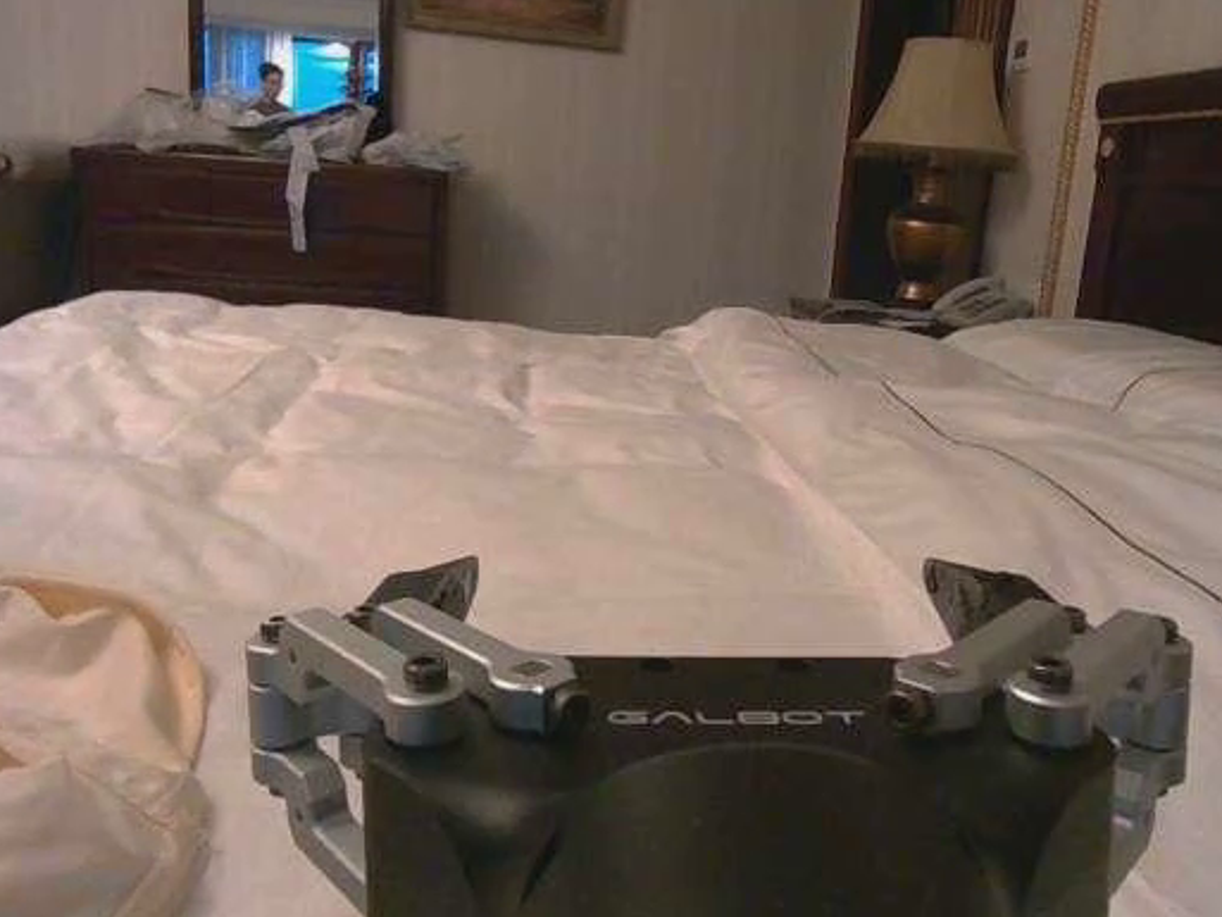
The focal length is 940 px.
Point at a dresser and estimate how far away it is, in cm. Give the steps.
Pixel: (175, 222)
Edges: (82, 218), (444, 242)
Apparent size = sqrt((444 - 82)^2 + (242 - 218)^2) = 363 px
Actual size: about 114.9 cm
Distance from the camera = focal length * actual size / apparent size = 940 * 114.9 / 363 = 297.5 cm
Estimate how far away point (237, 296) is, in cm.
311.3
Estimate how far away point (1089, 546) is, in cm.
69.0
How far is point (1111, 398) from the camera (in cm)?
147.9
